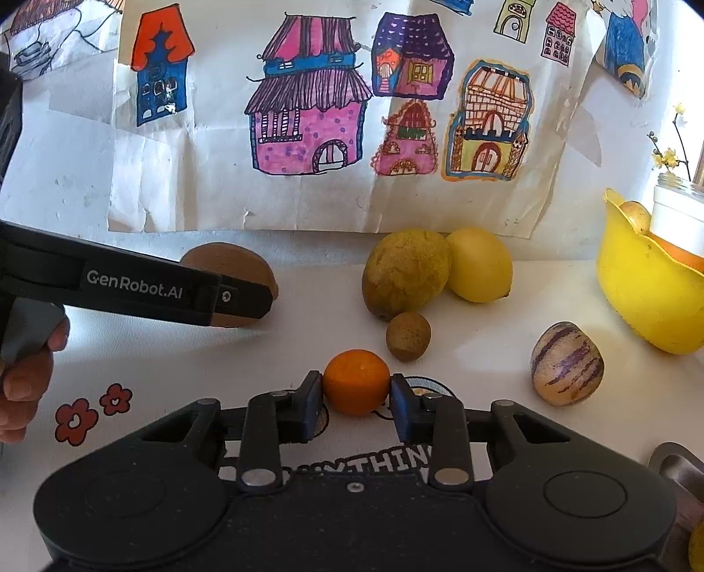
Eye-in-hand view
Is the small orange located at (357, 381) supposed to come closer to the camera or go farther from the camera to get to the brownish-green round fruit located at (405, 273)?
Farther

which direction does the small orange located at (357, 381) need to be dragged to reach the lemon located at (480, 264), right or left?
Right

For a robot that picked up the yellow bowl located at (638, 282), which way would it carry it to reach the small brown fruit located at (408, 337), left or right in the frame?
Left

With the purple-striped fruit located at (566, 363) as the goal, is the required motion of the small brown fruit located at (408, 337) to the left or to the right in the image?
Right

